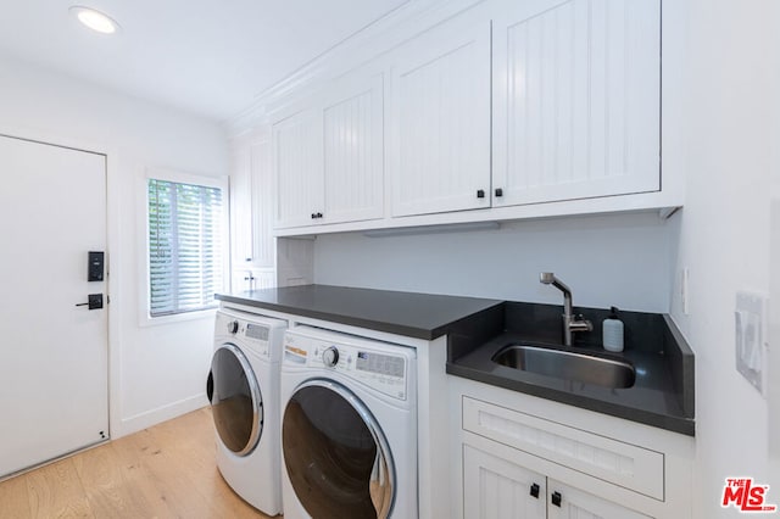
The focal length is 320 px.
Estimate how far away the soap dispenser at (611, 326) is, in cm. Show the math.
Endpoints: (612, 306), (613, 352)
True span: about 18.0 cm
Span in pixels = sqrt((613 - 612)^2 + (352 - 306)^2) = 46 px
Distance = focal length * true span / span in pixels = 320 * 18.0 / 46 = 125.2 cm
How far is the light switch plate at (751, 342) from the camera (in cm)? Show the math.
Endpoints: (751, 292), (752, 387)
True span: about 11.9 cm
Span in pixels = sqrt((752 - 751)^2 + (387 - 292)^2) = 95 px
Distance = focal length * true span / span in pixels = 320 * 11.9 / 95 = 40.1 cm
